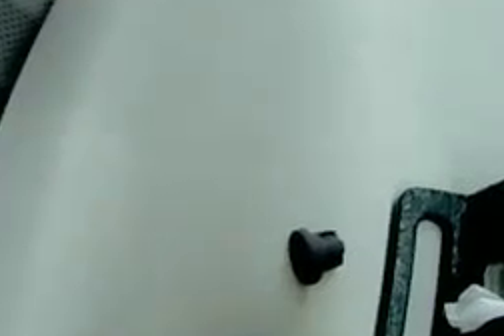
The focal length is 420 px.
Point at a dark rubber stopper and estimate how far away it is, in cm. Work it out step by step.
Pixel: (315, 255)
Edges: (291, 257), (343, 257)
Size in pixels = 343 − 291 = 52 px
Actual size ≈ 1.7 cm
Distance = focal length × actual size ÷ size in pixels = 420 × 1.7 ÷ 52 = 13.7 cm
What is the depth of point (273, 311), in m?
0.14
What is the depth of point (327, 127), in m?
0.16
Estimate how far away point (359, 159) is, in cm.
15.8
